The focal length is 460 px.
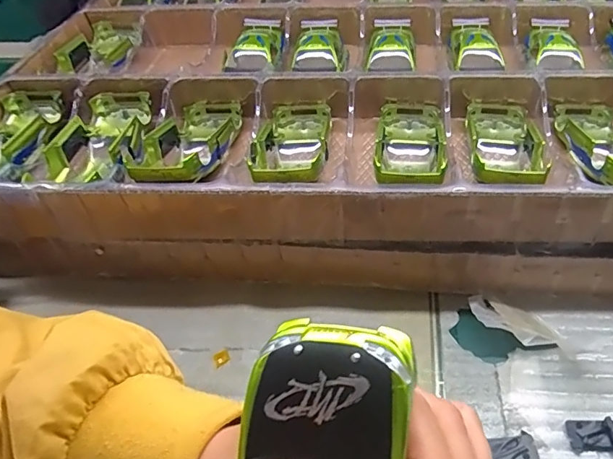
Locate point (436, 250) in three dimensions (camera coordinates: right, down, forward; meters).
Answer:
(0.095, 0.015, 0.325)

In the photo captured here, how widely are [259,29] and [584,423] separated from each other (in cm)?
48.2

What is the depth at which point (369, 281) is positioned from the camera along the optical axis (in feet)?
1.173

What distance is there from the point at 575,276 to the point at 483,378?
101 millimetres

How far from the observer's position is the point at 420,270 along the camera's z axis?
0.346 meters

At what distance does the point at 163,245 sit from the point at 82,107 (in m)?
0.169

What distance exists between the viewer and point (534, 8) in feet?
1.522

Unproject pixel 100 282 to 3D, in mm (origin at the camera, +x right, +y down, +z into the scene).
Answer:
(-168, 44, 424)

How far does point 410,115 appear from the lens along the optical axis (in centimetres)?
41.0

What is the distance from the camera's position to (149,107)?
441 millimetres

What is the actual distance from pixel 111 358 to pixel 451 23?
44.8 centimetres

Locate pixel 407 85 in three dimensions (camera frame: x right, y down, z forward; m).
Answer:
(0.092, -0.129, 0.401)

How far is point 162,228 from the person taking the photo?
14.01 inches

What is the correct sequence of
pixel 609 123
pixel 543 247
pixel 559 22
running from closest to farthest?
pixel 543 247
pixel 609 123
pixel 559 22

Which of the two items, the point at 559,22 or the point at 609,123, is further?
the point at 559,22

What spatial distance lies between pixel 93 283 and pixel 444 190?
1.005ft

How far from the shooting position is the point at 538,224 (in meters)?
0.291

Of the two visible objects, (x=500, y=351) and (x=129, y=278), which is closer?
(x=500, y=351)

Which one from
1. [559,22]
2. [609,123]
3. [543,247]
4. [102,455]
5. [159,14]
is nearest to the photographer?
[102,455]

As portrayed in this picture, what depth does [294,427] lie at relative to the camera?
14.1 cm

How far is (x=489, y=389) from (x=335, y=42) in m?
0.377

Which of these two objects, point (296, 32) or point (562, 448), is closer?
point (562, 448)

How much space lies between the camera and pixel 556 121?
1.241 feet
